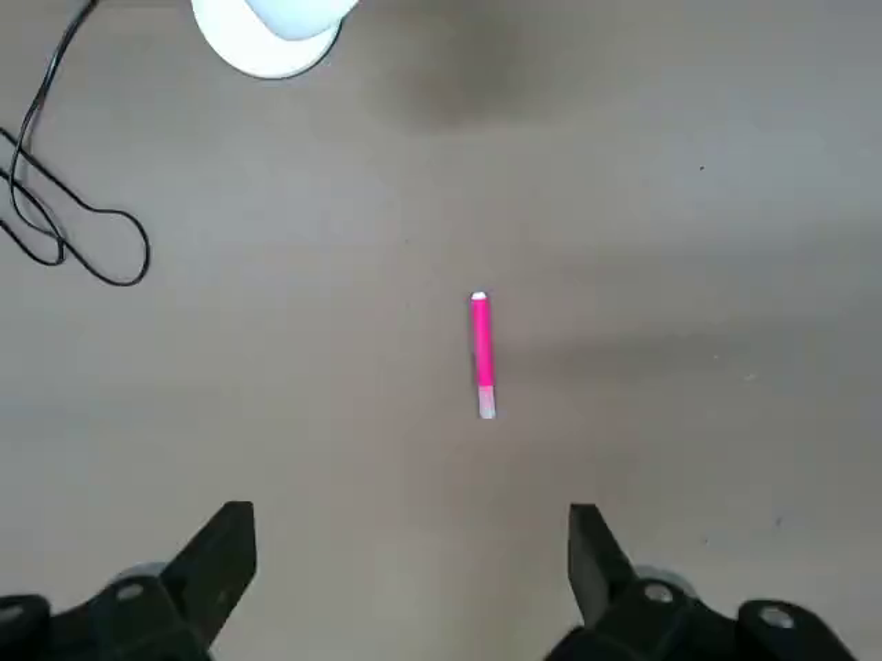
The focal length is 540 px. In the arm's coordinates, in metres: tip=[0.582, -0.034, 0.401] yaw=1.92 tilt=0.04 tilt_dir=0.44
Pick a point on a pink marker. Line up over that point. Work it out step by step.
Pink marker: pixel (478, 299)
Going straight down, the gripper lands at: (440, 322)
Offset right in the picture ≈ 0.039 m
Offset up in the picture ≈ 0.025 m
Picture right, in the arm's axes = (cos(yaw), sin(yaw)) = (cos(1.92), sin(1.92)) = (-0.342, 0.940)
Picture up, in the arm's axes = (-sin(yaw), cos(yaw)) = (-0.940, -0.342)
Move = offset right × picture right + offset up × picture up = 0.039 × (-0.342, 0.940) + 0.025 × (-0.940, -0.342) = (-0.037, 0.028) m
New position = tip + move = (0.582, -0.034) + (-0.037, 0.028) = (0.545, -0.006) m
Distance to move = √((-0.037)² + 0.028²) = 0.046 m
Already lined up (within 0.02 m)? 0.046 ≥ 0.02, so no
